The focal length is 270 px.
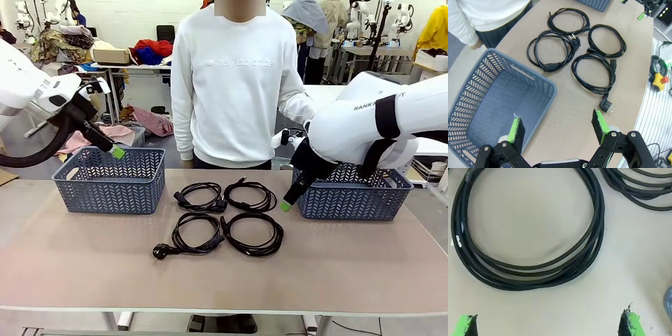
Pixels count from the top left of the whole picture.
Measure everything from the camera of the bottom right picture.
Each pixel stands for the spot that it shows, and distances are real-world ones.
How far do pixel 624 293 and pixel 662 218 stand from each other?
0.096m

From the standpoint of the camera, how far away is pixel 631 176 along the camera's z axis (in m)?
0.286

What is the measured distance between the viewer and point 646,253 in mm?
291

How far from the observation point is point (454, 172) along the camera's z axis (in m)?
0.282

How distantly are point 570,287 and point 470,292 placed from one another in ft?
0.375

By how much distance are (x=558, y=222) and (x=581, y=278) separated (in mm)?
67

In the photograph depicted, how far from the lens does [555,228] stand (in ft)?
0.944

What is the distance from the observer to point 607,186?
0.939 ft

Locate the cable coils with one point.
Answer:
(527, 277)

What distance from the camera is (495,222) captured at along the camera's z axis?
0.286 m

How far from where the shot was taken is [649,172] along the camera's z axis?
0.273 meters

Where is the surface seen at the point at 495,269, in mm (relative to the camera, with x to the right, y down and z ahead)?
(-70, 19, 285)

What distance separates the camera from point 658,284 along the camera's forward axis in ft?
0.962

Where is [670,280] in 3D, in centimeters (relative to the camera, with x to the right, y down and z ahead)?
(13.0, 3.4, 29.3)

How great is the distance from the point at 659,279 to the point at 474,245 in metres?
0.212
